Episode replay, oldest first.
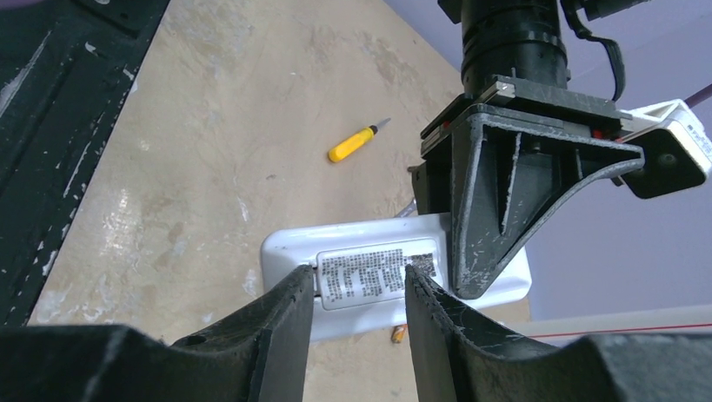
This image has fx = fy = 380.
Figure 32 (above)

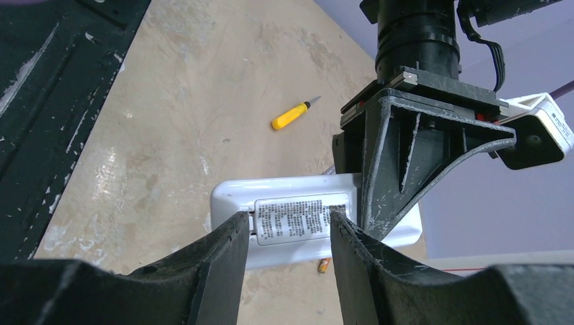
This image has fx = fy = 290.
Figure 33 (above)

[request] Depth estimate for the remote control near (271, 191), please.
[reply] Around 0.161 m.
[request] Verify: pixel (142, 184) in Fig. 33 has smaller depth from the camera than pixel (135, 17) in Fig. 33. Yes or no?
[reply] Yes.
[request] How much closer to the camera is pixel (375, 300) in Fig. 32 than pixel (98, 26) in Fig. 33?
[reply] 0.156 m.
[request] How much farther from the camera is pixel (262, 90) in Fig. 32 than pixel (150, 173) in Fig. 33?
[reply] 0.112 m.
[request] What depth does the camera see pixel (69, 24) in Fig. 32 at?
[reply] Around 0.307 m.
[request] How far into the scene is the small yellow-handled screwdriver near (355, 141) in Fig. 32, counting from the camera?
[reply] Around 0.474 m.
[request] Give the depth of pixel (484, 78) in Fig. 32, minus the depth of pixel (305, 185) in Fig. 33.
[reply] 0.041 m.
